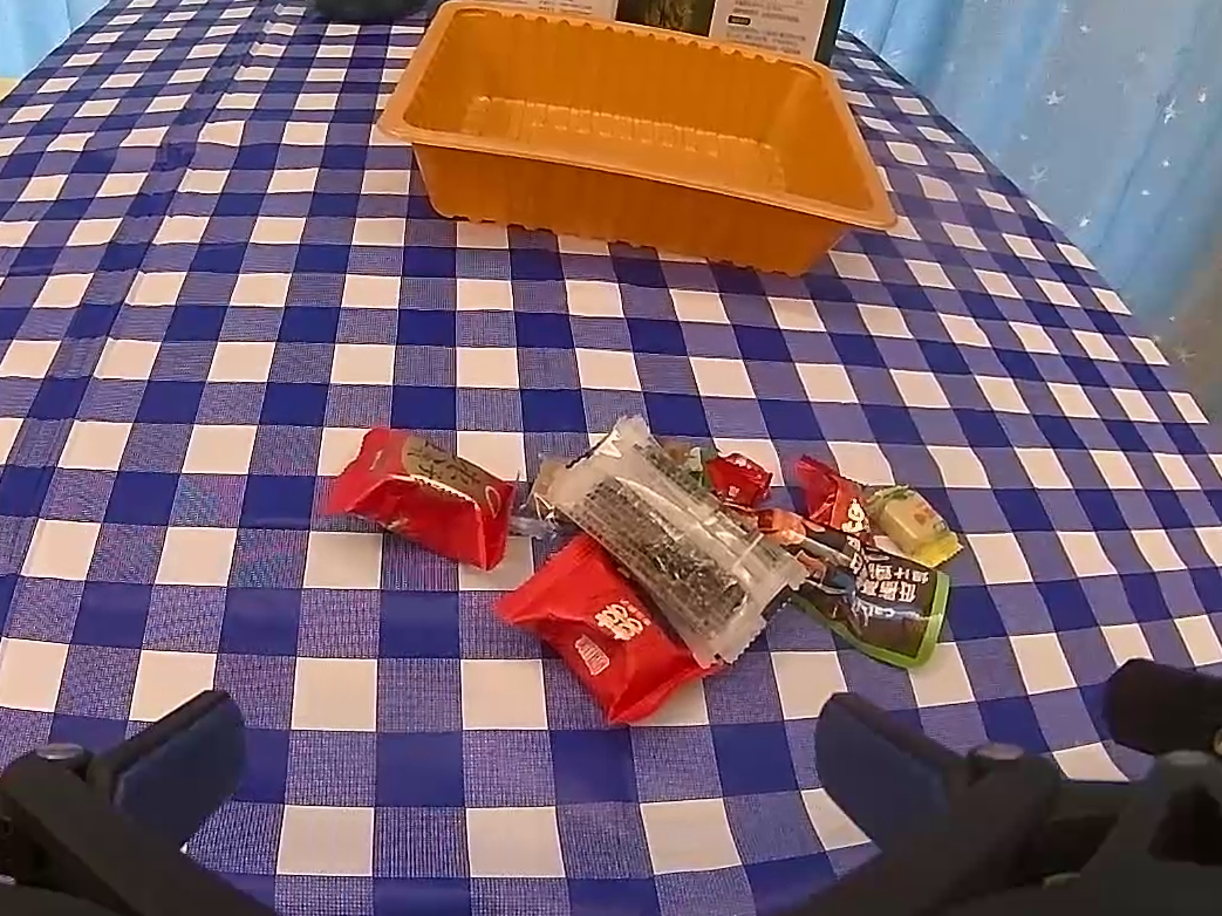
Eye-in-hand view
- If the red packet seen at column 422, row 497 had been mistakenly moved to exactly where the red pouch is, which way would it need to go back in the image, right or left? Format: JSON
- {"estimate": "left"}
- If I tell you to grab whichever is farther right in the image, which do you take, the red pouch or the small yellow candy seen at column 914, row 523? Format: JSON
- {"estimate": "the small yellow candy"}
- To slip past the dark green-edged packet seen at column 879, row 602 without contact, should the gripper travel along the right or left part of the frame? Format: JSON
- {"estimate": "left"}
- Of the red packet seen at column 422, row 497 or the dark green-edged packet seen at column 879, row 602, which one would someone be wrong to call the one on the left in this photo? Format: JSON
- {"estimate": "the dark green-edged packet"}
- Reading the image line by line, starting at the top like a page of text, which of the red packet seen at column 422, row 497 or the red pouch comes earlier? Format: JSON
- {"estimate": "the red packet"}
